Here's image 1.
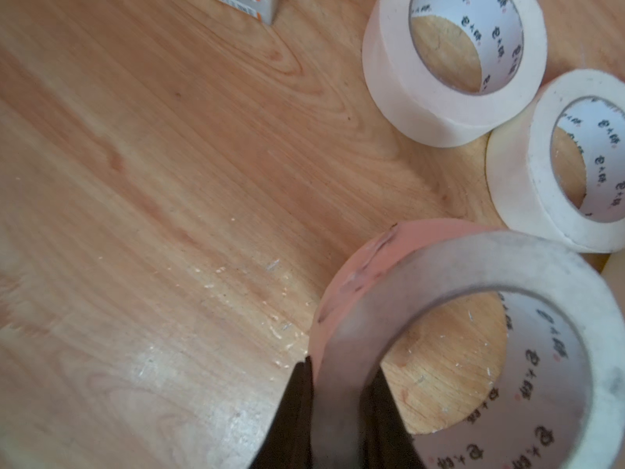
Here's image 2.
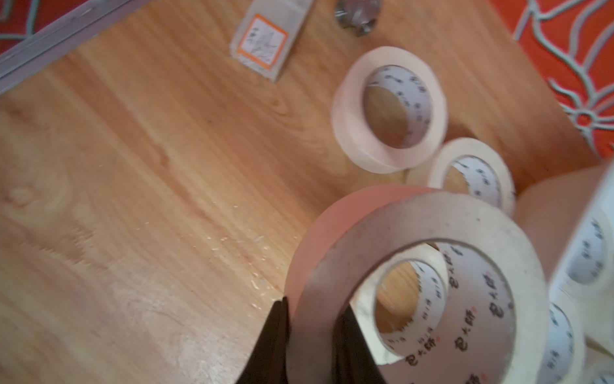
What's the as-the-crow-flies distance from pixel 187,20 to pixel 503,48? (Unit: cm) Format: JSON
{"result_cm": 41.2}

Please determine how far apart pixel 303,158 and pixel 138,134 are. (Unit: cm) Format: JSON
{"result_cm": 14.9}

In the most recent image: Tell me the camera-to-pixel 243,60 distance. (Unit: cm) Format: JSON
{"result_cm": 20.5}

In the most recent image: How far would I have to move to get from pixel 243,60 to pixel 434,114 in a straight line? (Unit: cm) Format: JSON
{"result_cm": 19.7}

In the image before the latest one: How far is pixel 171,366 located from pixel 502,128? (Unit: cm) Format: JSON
{"result_cm": 25.6}

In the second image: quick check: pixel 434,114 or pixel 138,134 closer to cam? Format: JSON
{"result": "pixel 138,134"}

